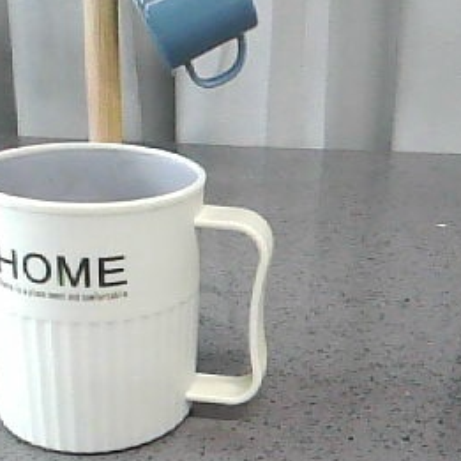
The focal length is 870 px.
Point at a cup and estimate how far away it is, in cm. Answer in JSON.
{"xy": [83, 225], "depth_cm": 27.8}
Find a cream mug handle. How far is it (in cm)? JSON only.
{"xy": [209, 387], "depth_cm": 34.3}
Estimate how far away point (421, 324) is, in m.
0.440
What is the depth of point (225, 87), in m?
0.724
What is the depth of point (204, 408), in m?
0.355
